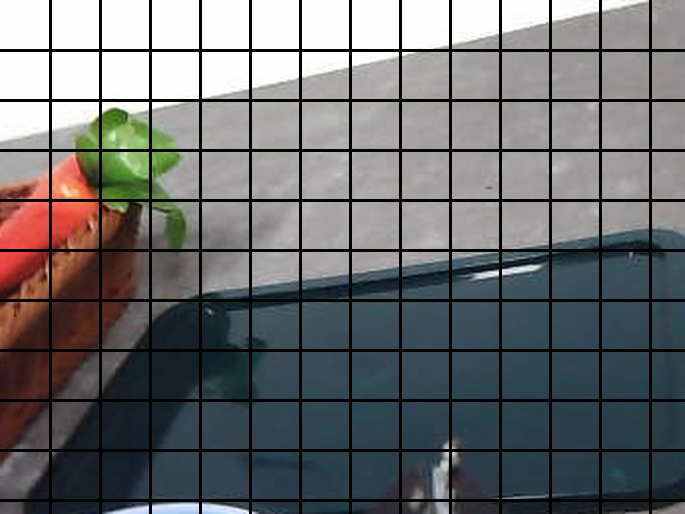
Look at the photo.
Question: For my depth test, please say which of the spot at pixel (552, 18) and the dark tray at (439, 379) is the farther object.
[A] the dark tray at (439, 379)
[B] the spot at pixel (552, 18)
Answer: B

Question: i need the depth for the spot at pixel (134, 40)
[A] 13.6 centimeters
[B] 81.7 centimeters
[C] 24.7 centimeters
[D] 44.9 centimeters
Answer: B

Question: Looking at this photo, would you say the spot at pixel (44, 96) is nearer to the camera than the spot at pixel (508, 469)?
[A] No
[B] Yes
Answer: A

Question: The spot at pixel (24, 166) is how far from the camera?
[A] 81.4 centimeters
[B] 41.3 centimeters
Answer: A

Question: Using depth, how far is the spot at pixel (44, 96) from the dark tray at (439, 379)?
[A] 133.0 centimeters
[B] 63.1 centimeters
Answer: B

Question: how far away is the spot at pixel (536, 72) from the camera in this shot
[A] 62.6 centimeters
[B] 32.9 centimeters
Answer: A

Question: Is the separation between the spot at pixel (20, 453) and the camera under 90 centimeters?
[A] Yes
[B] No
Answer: A

